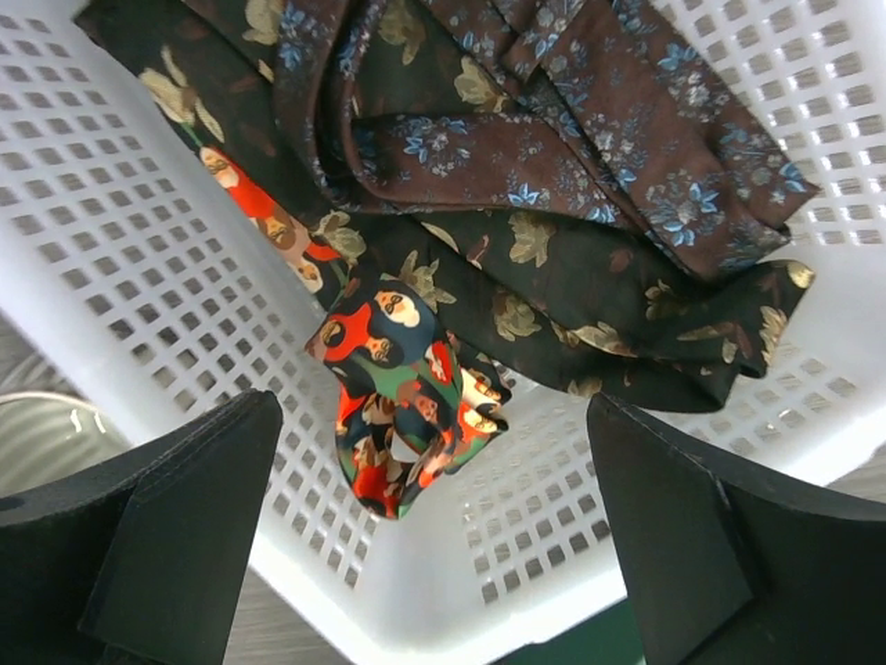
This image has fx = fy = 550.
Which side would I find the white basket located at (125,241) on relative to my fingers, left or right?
left
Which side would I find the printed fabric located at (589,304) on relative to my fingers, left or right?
right
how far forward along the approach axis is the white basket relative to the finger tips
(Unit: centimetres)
7.1
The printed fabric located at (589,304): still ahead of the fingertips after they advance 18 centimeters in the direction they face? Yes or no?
no
